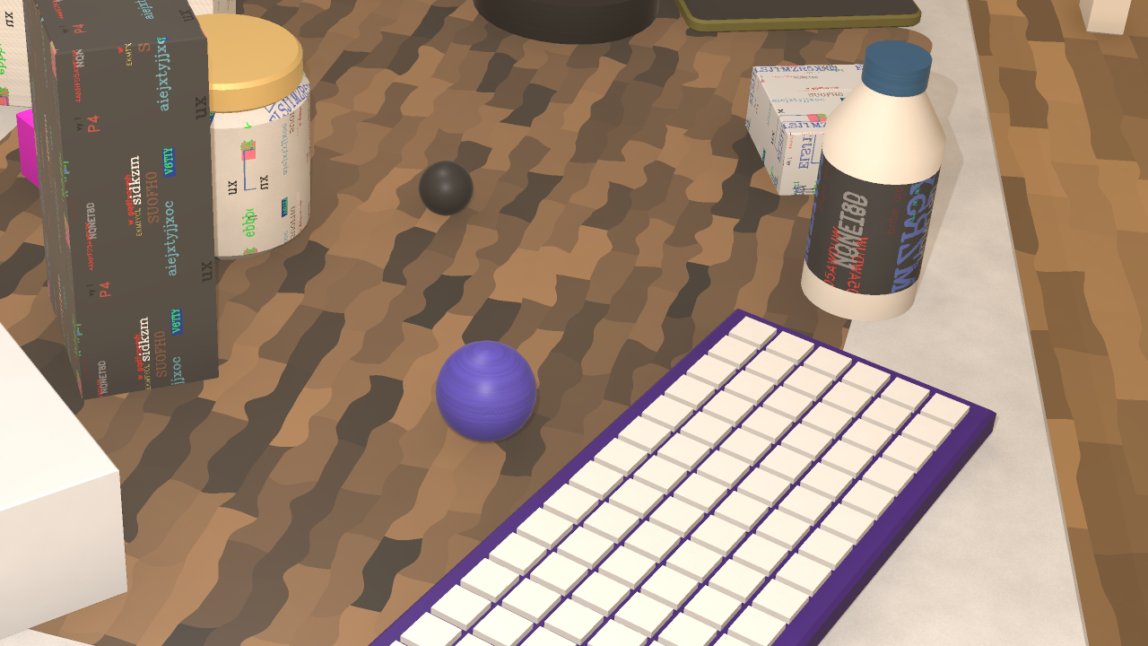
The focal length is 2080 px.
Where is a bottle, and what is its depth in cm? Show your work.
Pixel: (875, 189)
Edges: (854, 320), (900, 41)
Size in the image = √((900 - 854)² + (320 - 41)²) = 283 px
Actual size ≈ 13.3 cm
Distance from the camera = focal length · actual size / size in the image = 2080 · 13.3 / 283 = 97.8 cm
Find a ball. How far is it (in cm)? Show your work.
Pixel: (446, 187)
Edges: (419, 187), (473, 187)
Size in the image = 473 - 419 = 54 px
Actual size ≈ 2.6 cm
Distance from the camera = focal length · actual size / size in the image = 2080 · 2.6 / 54 = 100.1 cm
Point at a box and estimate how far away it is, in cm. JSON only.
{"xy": [126, 188], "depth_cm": 83.8}
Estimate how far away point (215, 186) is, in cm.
95.6
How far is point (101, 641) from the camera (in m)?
0.77
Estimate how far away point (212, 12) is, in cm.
105.6
